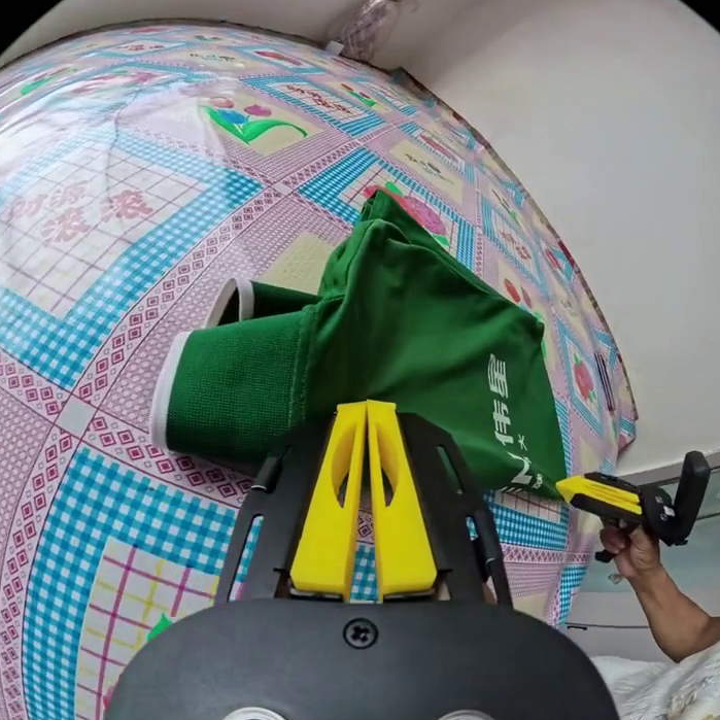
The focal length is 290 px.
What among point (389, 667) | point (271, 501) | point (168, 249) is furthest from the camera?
point (168, 249)

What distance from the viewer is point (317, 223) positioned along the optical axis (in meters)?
0.263

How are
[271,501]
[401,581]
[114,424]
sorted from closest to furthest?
1. [401,581]
2. [271,501]
3. [114,424]

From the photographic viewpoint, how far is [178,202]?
195 millimetres

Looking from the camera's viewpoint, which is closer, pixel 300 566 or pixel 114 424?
pixel 300 566

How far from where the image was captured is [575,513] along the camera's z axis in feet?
1.087

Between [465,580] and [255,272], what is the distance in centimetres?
21.7

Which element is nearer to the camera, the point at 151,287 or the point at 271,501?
the point at 271,501

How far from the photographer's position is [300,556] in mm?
60

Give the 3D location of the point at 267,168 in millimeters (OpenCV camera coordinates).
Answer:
(-95, -202, 263)

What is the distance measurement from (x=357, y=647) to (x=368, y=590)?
0.474 ft

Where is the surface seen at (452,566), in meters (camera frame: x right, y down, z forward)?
(0.023, 0.049, 0.056)

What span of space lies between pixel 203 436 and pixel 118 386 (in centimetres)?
6.7

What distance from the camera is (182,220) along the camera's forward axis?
19.1 centimetres

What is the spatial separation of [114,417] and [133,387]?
20 millimetres

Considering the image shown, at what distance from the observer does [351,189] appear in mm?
321

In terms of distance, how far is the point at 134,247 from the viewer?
0.164m

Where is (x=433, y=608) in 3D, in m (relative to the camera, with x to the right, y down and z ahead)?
(0.014, 0.048, 0.042)

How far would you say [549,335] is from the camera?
1.646ft

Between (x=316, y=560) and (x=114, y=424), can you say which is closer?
(x=316, y=560)

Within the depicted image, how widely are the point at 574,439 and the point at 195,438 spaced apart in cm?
55.8

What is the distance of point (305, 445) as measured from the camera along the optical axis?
98mm
